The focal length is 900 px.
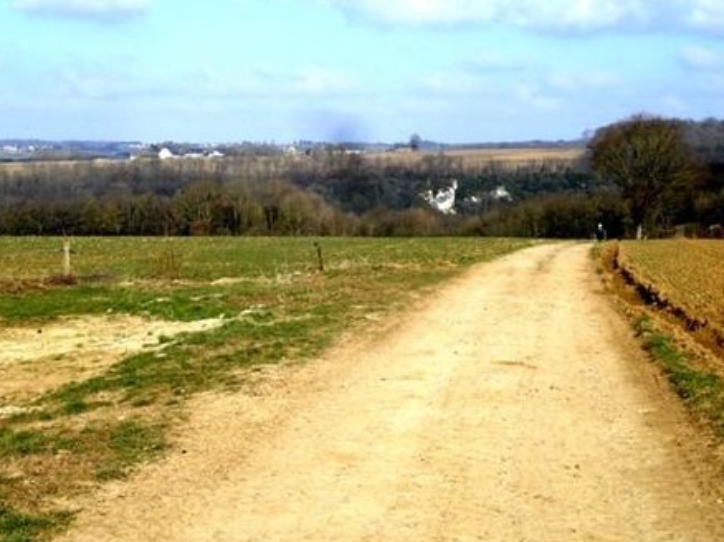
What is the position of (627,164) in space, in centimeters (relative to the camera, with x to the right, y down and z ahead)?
(2228, -897, 7666)

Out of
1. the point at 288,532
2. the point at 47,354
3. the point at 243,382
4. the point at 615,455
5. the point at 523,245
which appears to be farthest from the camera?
the point at 523,245

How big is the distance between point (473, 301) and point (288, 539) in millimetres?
16056

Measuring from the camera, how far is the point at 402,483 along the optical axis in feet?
27.5

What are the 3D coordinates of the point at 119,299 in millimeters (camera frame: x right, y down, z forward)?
(-6616, 793, 24432)

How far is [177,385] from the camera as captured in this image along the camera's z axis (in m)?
12.5

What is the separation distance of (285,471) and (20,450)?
9.53 ft

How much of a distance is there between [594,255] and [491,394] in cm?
3477

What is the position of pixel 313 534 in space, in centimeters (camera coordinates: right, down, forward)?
(-38, 206, 708)

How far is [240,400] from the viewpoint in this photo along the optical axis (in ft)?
38.2

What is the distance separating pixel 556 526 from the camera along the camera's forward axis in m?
7.36

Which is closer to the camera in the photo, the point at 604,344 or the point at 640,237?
the point at 604,344

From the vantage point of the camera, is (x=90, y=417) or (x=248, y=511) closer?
(x=248, y=511)

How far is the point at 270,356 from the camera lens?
48.2 feet

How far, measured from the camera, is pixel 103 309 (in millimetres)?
22547

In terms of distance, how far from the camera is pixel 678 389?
12559 mm

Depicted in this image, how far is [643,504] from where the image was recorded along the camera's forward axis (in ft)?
26.1

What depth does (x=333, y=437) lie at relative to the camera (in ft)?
32.6

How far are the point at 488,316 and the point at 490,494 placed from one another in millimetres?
11889

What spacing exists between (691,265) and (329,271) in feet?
51.1

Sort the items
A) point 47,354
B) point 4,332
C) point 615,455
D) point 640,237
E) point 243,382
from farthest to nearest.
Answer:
1. point 640,237
2. point 4,332
3. point 47,354
4. point 243,382
5. point 615,455

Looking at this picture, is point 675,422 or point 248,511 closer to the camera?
point 248,511

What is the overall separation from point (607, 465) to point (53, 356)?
10.4 meters
